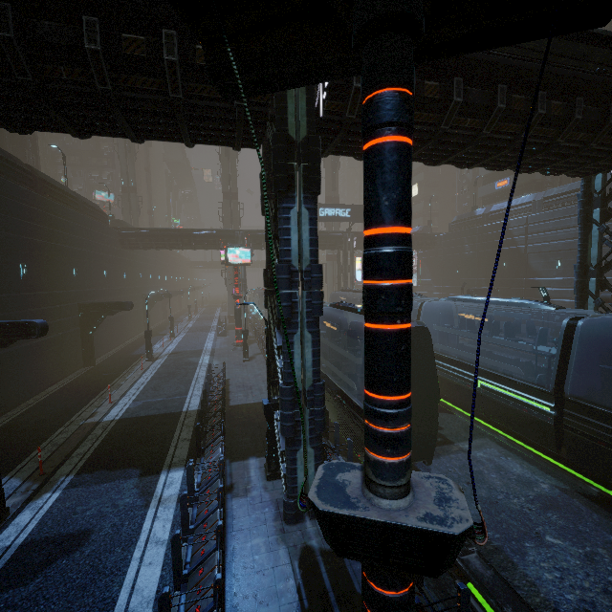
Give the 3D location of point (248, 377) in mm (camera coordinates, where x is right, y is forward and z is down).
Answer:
(-3808, 20141, 4689)

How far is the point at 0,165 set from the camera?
53.3ft

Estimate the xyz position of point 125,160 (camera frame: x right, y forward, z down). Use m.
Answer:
(-29.66, 50.34, -23.99)

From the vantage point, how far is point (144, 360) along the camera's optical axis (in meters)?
25.1

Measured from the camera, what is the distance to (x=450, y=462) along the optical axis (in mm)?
12227

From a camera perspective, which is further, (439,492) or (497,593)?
(497,593)

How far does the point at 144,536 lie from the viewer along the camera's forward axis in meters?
7.66

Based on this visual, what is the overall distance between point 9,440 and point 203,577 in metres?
12.2

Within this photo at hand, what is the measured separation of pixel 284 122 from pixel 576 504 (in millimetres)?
14319

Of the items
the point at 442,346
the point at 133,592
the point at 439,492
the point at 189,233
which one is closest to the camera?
the point at 439,492

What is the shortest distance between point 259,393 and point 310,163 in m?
13.2

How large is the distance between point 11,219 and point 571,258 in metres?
39.5

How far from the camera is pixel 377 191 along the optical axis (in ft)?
5.26

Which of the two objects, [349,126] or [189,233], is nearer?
[349,126]

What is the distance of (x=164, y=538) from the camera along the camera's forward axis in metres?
7.59

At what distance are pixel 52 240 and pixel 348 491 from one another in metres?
25.5

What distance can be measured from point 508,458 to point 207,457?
38.5 ft

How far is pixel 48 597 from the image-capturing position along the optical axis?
624 cm

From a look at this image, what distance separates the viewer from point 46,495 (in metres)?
9.24

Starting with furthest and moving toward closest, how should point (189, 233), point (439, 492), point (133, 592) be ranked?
point (189, 233) > point (133, 592) > point (439, 492)

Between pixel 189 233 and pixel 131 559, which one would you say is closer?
pixel 131 559

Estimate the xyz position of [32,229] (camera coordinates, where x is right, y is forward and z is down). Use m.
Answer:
(-16.09, 18.03, -4.54)

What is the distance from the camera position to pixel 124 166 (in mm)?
50031
